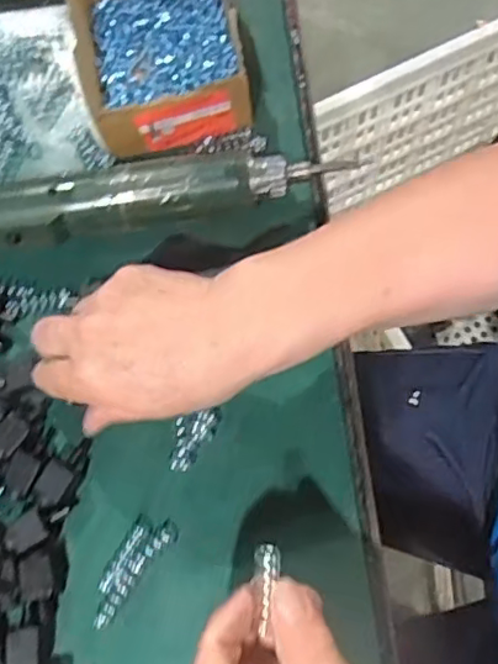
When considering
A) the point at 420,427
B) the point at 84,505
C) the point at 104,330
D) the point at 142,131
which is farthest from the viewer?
the point at 420,427

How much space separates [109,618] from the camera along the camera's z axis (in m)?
0.38

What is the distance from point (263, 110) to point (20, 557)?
12.76 inches

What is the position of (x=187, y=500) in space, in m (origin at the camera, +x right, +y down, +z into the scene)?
(-0.036, 0.098, 0.406)

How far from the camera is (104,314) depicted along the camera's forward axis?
1.133ft

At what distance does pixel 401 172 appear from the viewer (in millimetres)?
1201

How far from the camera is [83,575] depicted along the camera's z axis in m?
0.39

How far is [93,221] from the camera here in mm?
434

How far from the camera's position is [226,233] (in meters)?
0.45

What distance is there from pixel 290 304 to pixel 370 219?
6.1 cm

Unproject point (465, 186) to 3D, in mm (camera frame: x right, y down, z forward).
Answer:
(109, -73, 350)

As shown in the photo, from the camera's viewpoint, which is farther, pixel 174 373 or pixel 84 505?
pixel 84 505

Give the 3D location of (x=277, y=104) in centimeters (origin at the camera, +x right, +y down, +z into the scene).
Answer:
(2.0, -15.9, 48.2)

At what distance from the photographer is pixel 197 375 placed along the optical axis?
1.128 feet

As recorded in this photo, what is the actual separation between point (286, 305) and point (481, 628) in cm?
34.9

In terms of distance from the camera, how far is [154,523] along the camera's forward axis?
0.40 meters

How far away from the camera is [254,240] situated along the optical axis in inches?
18.08

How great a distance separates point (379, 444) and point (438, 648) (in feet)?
0.51

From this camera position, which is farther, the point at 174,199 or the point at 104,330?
the point at 174,199

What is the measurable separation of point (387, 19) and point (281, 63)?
1.13 m

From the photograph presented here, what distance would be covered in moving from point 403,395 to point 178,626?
0.23 meters

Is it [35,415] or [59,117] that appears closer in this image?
[35,415]

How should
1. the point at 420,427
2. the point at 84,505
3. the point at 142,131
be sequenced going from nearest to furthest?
the point at 84,505
the point at 142,131
the point at 420,427
